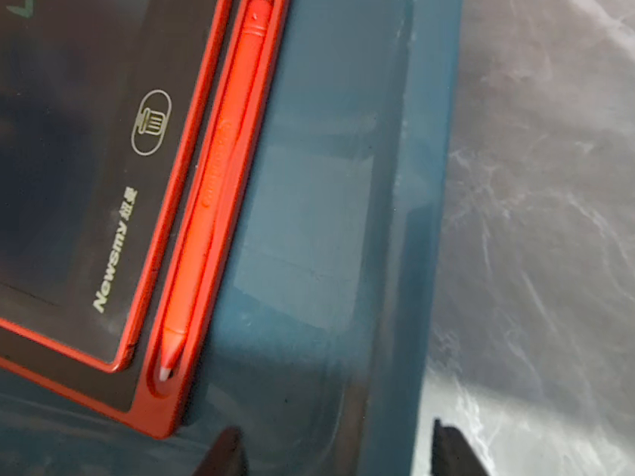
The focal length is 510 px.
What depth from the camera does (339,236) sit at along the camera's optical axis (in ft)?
0.498

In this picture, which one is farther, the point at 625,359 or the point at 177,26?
the point at 177,26

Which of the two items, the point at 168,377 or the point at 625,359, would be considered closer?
the point at 625,359

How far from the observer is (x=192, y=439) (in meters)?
0.164

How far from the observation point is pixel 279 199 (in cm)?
15.8

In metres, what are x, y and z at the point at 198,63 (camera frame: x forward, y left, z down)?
(0.164, 0.039, -0.054)

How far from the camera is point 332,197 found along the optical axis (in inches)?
6.02

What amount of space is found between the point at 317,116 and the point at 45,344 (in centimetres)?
11.0

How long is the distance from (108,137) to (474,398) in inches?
5.40

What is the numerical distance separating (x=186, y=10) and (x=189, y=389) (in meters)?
0.114

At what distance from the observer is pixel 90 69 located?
6.98 inches

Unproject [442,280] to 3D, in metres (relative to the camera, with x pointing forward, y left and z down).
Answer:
(0.149, -0.036, 0.011)

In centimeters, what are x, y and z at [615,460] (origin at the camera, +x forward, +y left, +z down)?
(13.3, -7.6, 5.1)

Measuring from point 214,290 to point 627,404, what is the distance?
0.382 ft

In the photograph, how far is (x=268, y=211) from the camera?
15.9 centimetres

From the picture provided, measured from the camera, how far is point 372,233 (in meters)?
0.148

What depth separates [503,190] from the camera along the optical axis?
14.4 cm

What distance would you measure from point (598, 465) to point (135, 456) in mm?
131

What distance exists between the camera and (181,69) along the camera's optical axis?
0.166 metres

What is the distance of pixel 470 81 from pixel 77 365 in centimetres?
14.7
